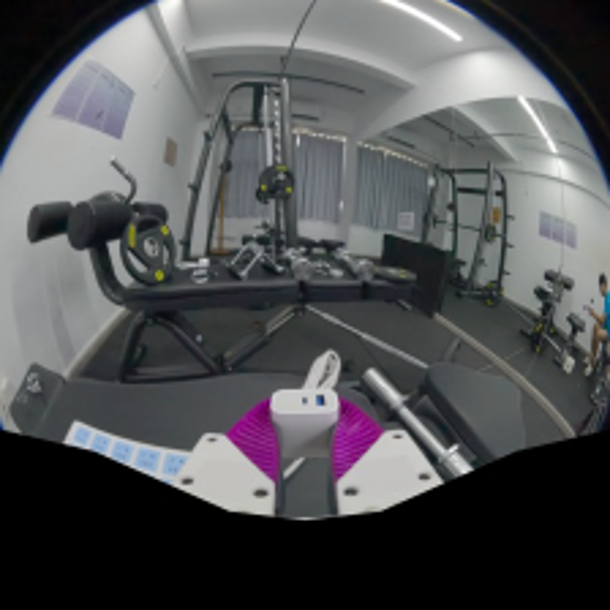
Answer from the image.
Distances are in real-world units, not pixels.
**Question:** From the spot at column 298, row 140, how far is the spot at column 232, row 241? Tell me briefly.
**Answer:** Close to 2.32 metres.

**Question:** From the spot at column 450, row 221, how far is the spot at column 287, row 202? Tell me briefly.
**Answer:** Close to 4.11 metres.

**Question:** From the spot at column 461, row 172, how far is the spot at column 447, row 407? Tell me briefly.
**Answer:** Close to 4.63 metres.

**Question:** Can you tell how far the spot at column 189, row 172 is from the camera? Tell me briefly.
**Answer:** 3.00 metres from the camera.

**Question:** Could you estimate how far the spot at column 461, row 172 is from the camera? Tell me briefly.
**Answer:** It's 3.16 metres away.

**Question:** From the camera, how far is the spot at column 287, row 202? Tell me briefly.
**Answer:** It's about 1.99 metres away.

